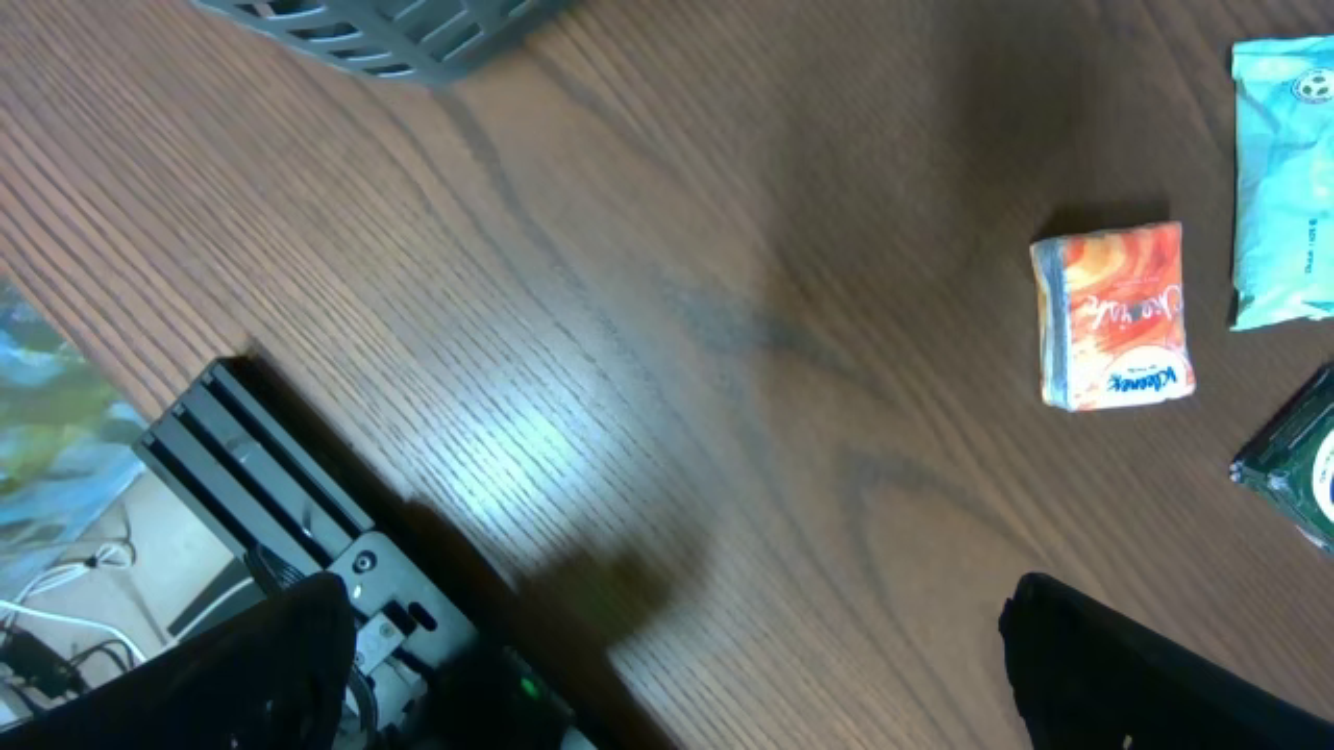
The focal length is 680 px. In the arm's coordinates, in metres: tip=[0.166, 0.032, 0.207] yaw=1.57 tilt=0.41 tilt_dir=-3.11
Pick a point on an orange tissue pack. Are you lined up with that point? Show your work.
Orange tissue pack: at (1109, 271)
Where the gripper would land: (676, 424)
Offset right in the picture ≈ 0.174 m
Offset up in the picture ≈ 0.068 m
Picture right, in the arm's axes = (cos(yaw), sin(yaw)) = (cos(1.57), sin(1.57)) = (0.001, 1.000)
Picture up, in the arm's axes = (-sin(yaw), cos(yaw)) = (-1.000, 0.001)
Move = offset right × picture right + offset up × picture up = 0.174 × (0.001, 1.000) + 0.068 × (-1.000, 0.001) = (-0.068, 0.174) m
Target = tip + move = (0.166, 0.032) + (-0.068, 0.174) = (0.098, 0.206) m
Distance to move = √((-0.068)² + 0.174²) = 0.187 m
Lined up (within 0.02 m)? 0.187 ≥ 0.02, so no
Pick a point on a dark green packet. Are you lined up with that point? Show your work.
Dark green packet: at (1285, 459)
Where the gripper would land: (676, 424)
Offset right in the picture ≈ 0.261 m
Offset up in the picture ≈ -0.009 m
Picture right, in the arm's axes = (cos(yaw), sin(yaw)) = (cos(1.57), sin(1.57)) = (0.001, 1.000)
Picture up, in the arm's axes = (-sin(yaw), cos(yaw)) = (-1.000, 0.001)
Move = offset right × picture right + offset up × picture up = 0.261 × (0.001, 1.000) + (-0.009) × (-1.000, 0.001) = (0.009, 0.261) m
Target = tip + move = (0.166, 0.032) + (0.009, 0.261) = (0.175, 0.293) m
Distance to move = √(0.009² + 0.261²) = 0.261 m
Lined up (within 0.02 m)? 0.261 ≥ 0.02, so no
